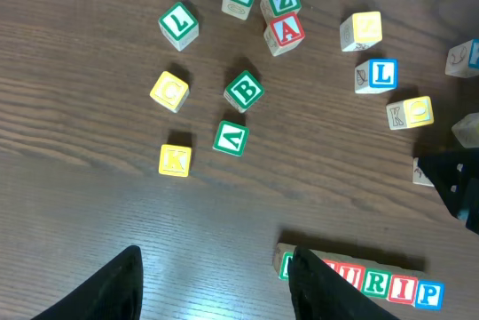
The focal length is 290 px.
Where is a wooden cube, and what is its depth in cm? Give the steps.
Location: (471, 61)
Opposite edges: (470, 40), (470, 76)
Size in the image = 76 - 40 = 36 px
Physical size ≈ 3.9 cm
Depth = focal length × physical size / size in the image = 290 × 3.9 / 36 = 31.4 cm
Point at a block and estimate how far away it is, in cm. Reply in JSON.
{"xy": [360, 28], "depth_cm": 29.6}
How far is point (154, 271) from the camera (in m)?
0.33
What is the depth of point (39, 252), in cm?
32.2
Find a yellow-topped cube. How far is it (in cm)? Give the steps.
Location: (169, 92)
Opposite edges: (156, 83), (184, 100)
Size in the image = √((184 - 156)² + (100 - 83)²) = 33 px
Physical size ≈ 3.3 cm
Depth = focal length × physical size / size in the image = 290 × 3.3 / 33 = 29.0 cm
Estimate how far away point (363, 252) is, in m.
0.34
